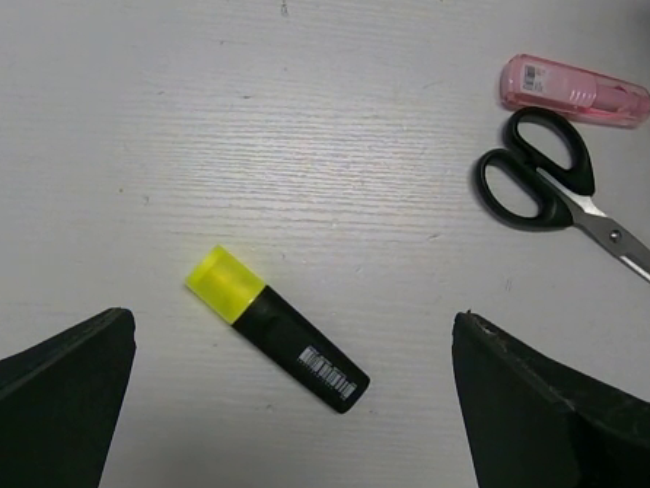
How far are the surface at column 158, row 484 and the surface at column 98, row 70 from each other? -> Approximately 21.3 centimeters.
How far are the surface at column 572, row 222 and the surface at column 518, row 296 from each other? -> Approximately 5.0 centimeters.
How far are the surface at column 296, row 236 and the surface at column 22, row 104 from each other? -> Approximately 15.5 centimeters.
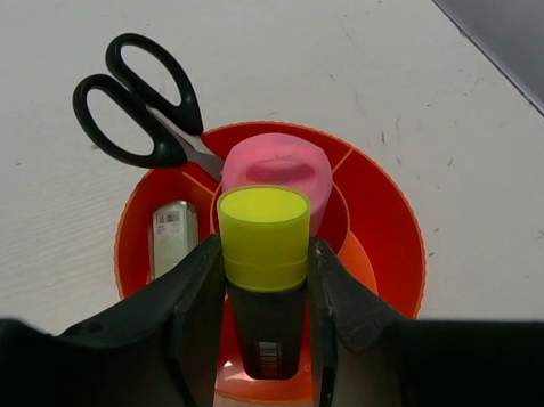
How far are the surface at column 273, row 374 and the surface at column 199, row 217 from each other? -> Approximately 9.9 centimeters.
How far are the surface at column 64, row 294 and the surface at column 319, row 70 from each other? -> Approximately 28.6 centimeters.
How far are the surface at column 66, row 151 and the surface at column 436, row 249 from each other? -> Approximately 28.9 centimeters.
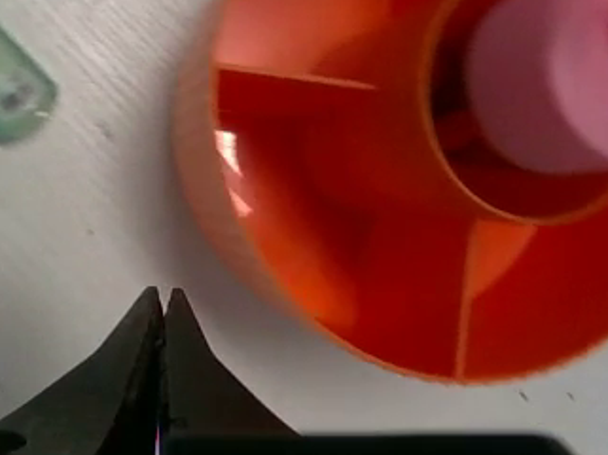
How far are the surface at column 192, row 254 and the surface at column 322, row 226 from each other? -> Approximately 4.9 centimeters.
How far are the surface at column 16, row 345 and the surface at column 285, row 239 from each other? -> Approximately 10.3 centimeters.
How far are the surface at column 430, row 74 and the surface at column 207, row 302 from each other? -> Approximately 13.5 centimeters.
